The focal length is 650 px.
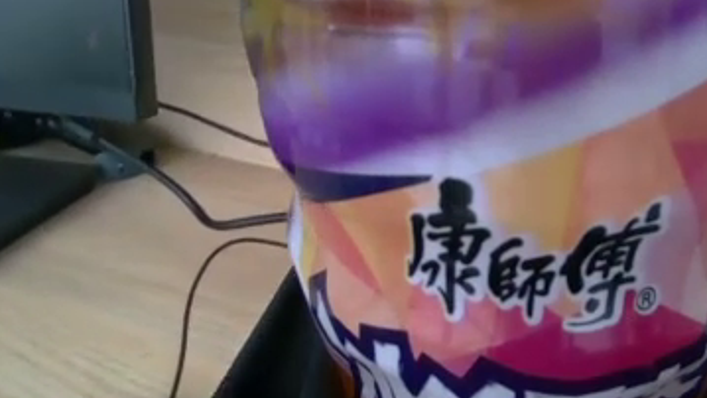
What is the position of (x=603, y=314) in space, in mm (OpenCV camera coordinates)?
(26, 12, 65)

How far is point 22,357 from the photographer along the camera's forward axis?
0.338 metres

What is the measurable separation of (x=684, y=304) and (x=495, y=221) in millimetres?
25

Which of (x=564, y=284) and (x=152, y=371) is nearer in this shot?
(x=564, y=284)

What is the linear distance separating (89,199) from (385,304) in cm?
45.0

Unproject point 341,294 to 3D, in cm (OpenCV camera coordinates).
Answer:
(-0.1, 1.1, 7.7)

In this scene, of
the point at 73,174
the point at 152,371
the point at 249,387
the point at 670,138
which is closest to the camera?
the point at 670,138

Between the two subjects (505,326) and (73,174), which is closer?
(505,326)

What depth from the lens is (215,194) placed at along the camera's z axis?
1.550ft

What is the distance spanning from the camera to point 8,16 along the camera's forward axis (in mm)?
343

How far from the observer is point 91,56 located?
330 millimetres

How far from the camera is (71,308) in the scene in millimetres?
371

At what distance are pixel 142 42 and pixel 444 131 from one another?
0.294 m

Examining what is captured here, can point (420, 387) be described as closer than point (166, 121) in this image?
Yes

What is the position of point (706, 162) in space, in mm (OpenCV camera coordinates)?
(34, -4, 59)

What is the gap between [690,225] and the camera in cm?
6.2

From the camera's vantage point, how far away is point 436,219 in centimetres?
6.4

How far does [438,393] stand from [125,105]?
0.953 feet

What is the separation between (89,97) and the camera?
33.7 centimetres

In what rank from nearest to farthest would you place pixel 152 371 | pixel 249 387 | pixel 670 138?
pixel 670 138
pixel 249 387
pixel 152 371

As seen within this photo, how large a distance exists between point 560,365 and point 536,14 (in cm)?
3.7

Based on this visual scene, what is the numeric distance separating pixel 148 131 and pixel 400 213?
497 millimetres

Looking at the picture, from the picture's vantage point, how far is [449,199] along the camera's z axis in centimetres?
6.3
